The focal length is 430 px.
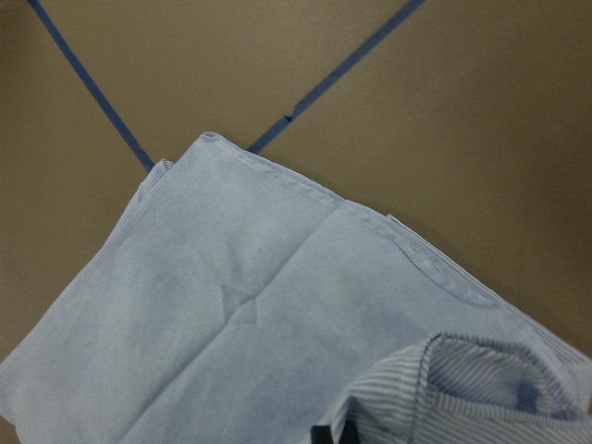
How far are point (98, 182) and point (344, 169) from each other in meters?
0.242

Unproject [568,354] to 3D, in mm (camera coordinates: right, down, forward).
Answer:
(178, 88, 280)

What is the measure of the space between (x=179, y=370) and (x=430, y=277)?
216 millimetres

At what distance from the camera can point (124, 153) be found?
1.364 feet

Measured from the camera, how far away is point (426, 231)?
325 millimetres

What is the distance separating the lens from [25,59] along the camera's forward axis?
18.93 inches

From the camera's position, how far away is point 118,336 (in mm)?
374

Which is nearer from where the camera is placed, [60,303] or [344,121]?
[344,121]

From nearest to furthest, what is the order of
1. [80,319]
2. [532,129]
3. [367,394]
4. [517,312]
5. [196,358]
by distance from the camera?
1. [367,394]
2. [517,312]
3. [532,129]
4. [196,358]
5. [80,319]

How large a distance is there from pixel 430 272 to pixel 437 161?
8.7 centimetres

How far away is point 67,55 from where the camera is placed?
1.518 feet

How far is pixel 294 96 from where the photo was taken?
37.6cm

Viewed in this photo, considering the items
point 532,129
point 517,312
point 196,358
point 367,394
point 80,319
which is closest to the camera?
point 367,394

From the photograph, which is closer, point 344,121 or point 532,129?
point 532,129

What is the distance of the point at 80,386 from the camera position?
14.83 inches

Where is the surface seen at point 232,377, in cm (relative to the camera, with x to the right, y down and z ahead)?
(-5.1, 12.4, 33.8)

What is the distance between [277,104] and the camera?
0.380m

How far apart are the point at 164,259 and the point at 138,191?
74 millimetres

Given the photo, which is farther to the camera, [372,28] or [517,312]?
[372,28]

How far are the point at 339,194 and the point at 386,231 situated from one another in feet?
0.160

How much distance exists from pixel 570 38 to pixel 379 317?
0.256 metres

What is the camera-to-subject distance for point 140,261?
0.380m

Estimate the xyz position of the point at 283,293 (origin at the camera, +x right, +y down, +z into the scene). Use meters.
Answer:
(-0.011, 0.056, 0.329)
